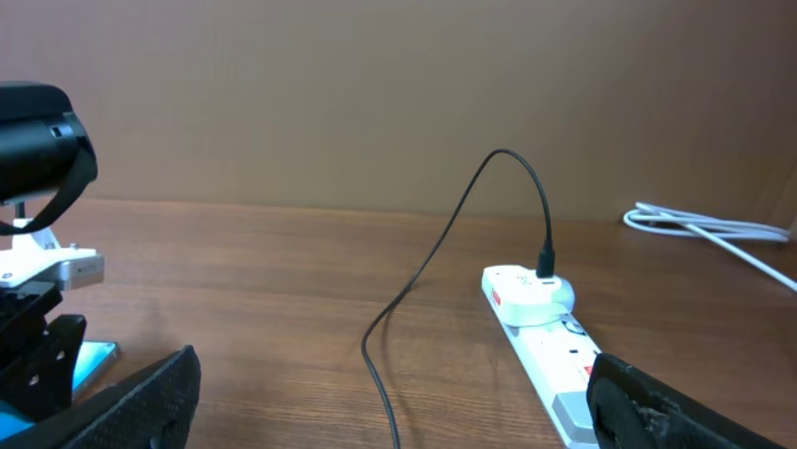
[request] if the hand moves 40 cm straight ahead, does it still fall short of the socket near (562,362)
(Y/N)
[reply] N
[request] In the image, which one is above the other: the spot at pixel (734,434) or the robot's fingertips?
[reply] In the image, the robot's fingertips are above the spot at pixel (734,434).
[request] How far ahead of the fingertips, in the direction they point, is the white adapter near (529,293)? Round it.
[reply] The gripper's remaining advance to be level with the white adapter near (529,293) is 22 cm.
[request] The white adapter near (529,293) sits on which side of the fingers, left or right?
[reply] In this image, the white adapter near (529,293) sits on the gripper's right.
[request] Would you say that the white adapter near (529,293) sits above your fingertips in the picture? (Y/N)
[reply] Y.
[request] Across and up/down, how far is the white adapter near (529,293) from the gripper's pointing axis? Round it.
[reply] To center the white adapter near (529,293) on the tool axis, the gripper moves 12 cm to the right and 13 cm down.
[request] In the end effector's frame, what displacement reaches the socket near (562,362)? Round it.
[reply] The hand-frame displacement from the fingertips to the socket near (562,362) is 13 cm to the right, 16 cm down and 17 cm forward.
